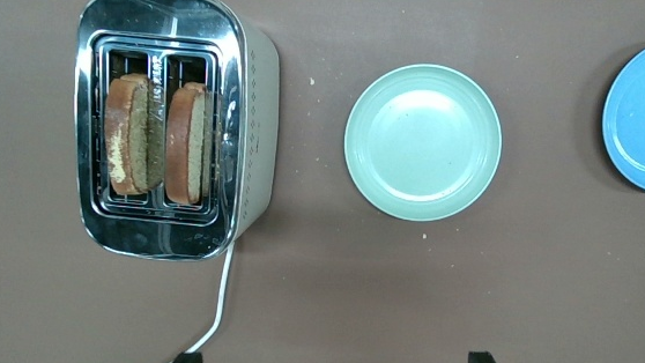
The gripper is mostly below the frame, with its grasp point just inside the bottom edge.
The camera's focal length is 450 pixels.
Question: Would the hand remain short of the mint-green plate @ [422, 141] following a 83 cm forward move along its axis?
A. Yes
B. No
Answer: B.

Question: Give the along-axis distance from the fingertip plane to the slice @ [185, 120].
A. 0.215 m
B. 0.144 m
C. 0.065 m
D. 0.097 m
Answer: A.

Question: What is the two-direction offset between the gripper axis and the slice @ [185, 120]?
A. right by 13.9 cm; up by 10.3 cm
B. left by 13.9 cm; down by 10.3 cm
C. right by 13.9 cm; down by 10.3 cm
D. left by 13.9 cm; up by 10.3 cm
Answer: D.

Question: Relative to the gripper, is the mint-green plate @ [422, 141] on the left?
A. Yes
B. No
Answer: B.

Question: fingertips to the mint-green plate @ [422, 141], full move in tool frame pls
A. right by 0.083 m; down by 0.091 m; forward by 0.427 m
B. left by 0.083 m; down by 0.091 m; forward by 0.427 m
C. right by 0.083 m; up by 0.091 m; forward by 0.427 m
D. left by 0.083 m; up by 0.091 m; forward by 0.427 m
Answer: C.

